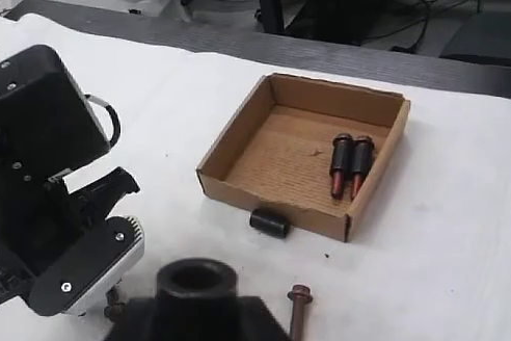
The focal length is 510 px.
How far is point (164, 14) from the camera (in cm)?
185.9
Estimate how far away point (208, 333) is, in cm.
10.4
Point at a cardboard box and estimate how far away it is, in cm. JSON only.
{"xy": [269, 159], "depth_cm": 52.9}
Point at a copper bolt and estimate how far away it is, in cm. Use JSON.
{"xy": [299, 294], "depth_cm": 41.5}
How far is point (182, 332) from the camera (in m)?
0.10
